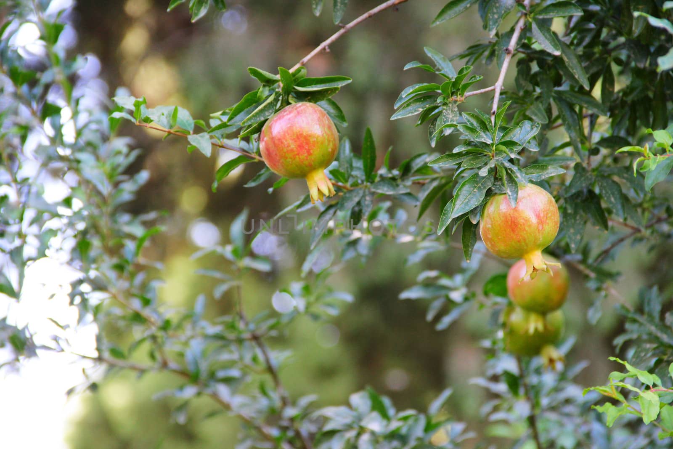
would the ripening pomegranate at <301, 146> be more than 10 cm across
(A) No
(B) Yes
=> A
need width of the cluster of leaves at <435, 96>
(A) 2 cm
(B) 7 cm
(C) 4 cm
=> B
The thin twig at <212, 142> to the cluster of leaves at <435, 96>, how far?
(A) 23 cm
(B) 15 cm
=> A
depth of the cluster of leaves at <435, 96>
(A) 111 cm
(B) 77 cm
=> B
